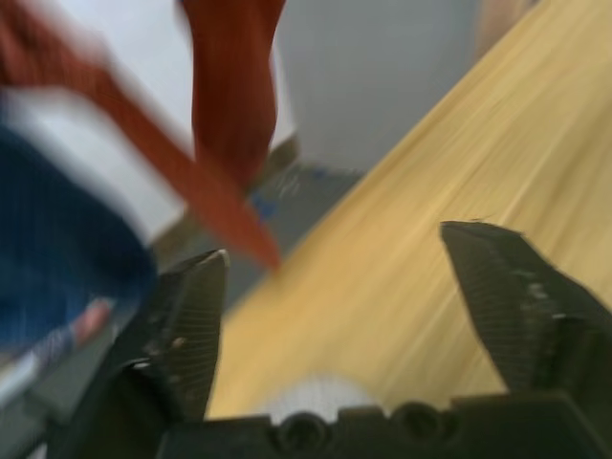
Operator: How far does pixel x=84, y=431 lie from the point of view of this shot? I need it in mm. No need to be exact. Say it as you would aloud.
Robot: sixty millimetres
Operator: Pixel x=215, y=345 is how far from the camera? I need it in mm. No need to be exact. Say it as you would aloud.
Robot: eighty-six millimetres
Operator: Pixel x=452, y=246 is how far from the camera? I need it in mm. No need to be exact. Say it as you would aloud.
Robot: one hundred one millimetres
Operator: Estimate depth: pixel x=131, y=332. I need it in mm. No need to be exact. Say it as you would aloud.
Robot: sixty-nine millimetres
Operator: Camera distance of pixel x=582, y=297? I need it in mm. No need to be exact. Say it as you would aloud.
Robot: sixty-seven millimetres
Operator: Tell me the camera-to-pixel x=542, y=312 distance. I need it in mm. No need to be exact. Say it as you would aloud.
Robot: sixty-five millimetres
